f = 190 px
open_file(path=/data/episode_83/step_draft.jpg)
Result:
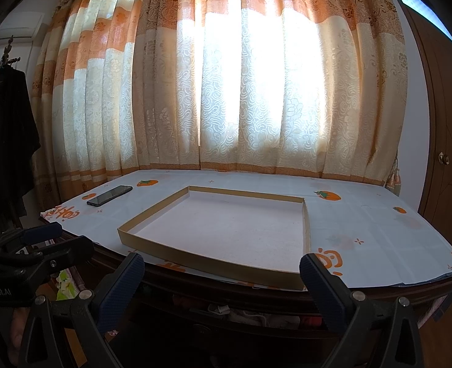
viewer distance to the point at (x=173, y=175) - 0.701 metres.
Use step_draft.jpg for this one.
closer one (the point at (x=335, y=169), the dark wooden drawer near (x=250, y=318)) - The dark wooden drawer near (x=250, y=318).
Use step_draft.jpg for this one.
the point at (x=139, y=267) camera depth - 0.093 metres.
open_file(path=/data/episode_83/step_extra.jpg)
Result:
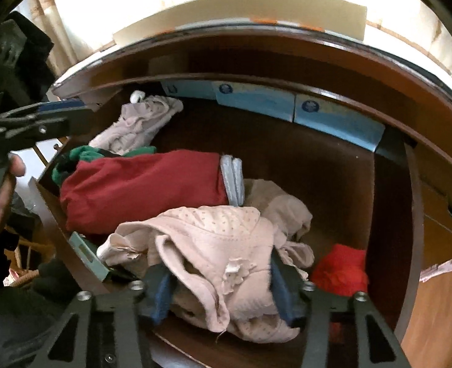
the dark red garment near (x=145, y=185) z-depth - 0.119 metres.
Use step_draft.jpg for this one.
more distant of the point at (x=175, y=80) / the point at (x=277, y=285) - The point at (x=175, y=80).
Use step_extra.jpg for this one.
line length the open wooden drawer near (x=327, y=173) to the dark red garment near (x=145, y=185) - 0.185 metres.
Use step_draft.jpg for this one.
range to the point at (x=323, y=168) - 0.662 metres.
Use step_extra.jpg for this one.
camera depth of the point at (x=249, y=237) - 0.104 metres.
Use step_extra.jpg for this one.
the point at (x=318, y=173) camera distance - 0.195 metres.
